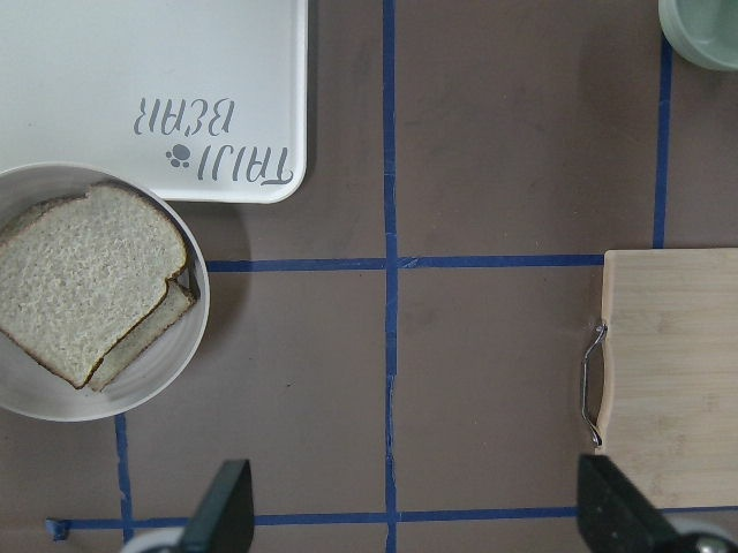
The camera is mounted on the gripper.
> how much the gripper must go left-right, up-down and front-back for touching the bread at (85, 271)? Answer in a sentence.
The gripper-frame move from the fingertips to the bread at (85, 271) is 23.3 cm to the left, 3.9 cm up and 25.7 cm forward.
